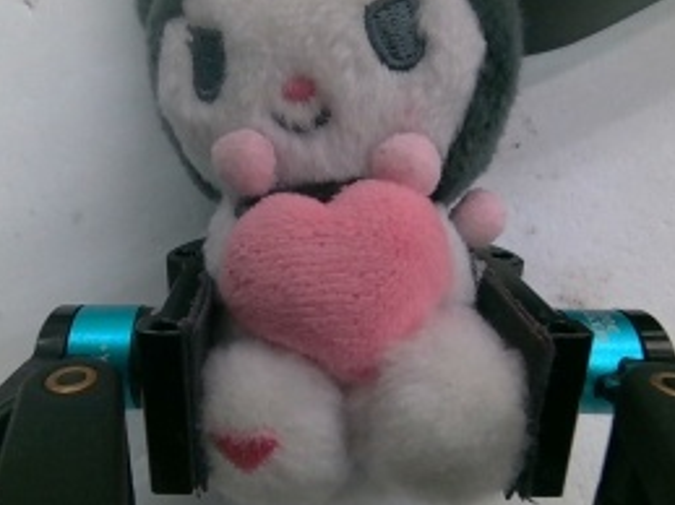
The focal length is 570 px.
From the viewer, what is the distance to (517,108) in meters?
0.14

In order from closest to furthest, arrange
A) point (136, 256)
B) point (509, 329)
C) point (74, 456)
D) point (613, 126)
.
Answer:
point (74, 456), point (509, 329), point (136, 256), point (613, 126)

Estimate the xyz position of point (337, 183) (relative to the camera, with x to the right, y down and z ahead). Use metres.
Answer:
(0.000, -0.009, 0.072)

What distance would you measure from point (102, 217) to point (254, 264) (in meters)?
0.07

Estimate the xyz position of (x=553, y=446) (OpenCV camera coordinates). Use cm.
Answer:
(2.6, 2.4, 7.1)

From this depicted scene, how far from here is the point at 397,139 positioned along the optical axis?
0.07 m

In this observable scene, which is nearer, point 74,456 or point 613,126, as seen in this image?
point 74,456

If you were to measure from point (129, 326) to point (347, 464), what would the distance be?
3.4 cm

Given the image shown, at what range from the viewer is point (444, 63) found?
8.2 cm

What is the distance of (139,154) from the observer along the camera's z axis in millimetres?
124

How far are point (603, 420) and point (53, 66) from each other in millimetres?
139

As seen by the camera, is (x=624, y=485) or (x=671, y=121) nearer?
(x=624, y=485)

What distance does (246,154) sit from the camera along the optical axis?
6.9 centimetres

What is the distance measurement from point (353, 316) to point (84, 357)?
35 millimetres

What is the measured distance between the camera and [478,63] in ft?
0.28

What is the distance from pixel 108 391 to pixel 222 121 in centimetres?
3.6

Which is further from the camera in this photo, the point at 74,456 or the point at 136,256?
the point at 136,256

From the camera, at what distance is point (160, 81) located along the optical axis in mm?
90

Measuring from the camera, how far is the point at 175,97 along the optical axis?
0.284ft

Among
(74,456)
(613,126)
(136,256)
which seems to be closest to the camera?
(74,456)

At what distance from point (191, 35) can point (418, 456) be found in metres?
0.07

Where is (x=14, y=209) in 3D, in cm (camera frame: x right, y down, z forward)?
(-7.1, -1.0, 11.7)

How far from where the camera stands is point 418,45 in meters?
0.08
